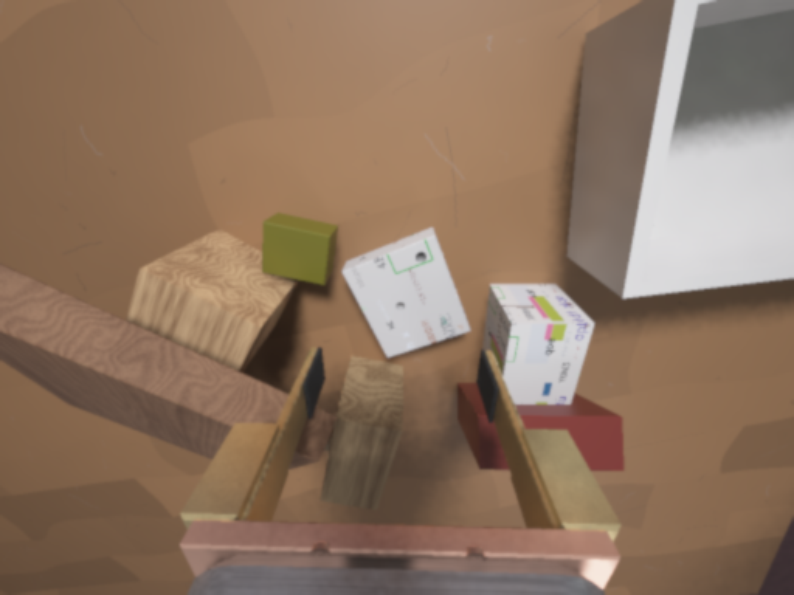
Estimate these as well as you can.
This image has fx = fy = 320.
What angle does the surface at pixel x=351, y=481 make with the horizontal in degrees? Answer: 0°
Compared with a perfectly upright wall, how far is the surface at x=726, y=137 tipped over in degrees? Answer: 90°
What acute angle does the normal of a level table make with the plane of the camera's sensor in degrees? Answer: 63°
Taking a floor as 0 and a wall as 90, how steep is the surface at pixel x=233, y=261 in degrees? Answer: 90°
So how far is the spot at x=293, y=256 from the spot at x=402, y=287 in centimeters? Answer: 6.2 cm
